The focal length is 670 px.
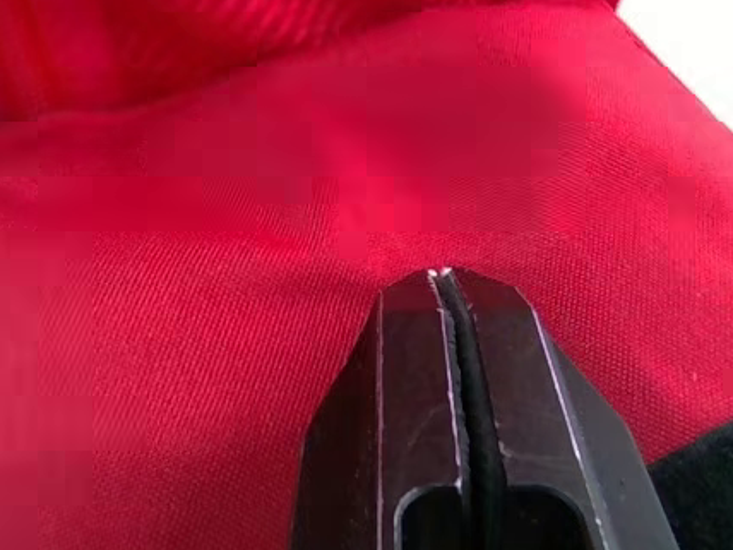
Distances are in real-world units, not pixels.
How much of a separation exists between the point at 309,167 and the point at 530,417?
64 millimetres

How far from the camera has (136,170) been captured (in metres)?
0.111

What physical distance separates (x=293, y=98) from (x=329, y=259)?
35mm

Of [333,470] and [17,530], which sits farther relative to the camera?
[17,530]

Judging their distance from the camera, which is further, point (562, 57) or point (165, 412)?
point (562, 57)

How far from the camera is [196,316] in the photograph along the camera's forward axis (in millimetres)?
95

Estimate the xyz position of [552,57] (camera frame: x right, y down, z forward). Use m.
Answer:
(0.035, -0.041, 0.124)

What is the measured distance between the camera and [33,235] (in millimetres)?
101

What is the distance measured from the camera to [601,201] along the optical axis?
0.107 m

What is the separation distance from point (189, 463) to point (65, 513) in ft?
0.054

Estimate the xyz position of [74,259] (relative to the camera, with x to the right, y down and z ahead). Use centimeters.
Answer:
(-4.4, -0.2, 9.9)

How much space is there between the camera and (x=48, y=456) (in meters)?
0.087

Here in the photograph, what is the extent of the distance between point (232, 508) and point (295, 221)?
0.043 meters

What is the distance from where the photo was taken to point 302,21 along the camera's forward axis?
0.393 ft

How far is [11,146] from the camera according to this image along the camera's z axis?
0.369 feet

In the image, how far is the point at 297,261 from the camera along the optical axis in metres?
0.101

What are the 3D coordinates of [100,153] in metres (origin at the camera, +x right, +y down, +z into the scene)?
(-0.046, -0.021, 0.114)

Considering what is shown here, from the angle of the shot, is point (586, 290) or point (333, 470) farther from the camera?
point (586, 290)

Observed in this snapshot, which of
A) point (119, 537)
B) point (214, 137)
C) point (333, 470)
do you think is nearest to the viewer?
point (333, 470)

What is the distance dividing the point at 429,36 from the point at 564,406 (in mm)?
85

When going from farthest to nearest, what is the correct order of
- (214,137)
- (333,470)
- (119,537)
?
(214,137) → (119,537) → (333,470)

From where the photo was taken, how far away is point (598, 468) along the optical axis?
6.0 centimetres

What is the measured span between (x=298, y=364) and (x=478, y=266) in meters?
0.031
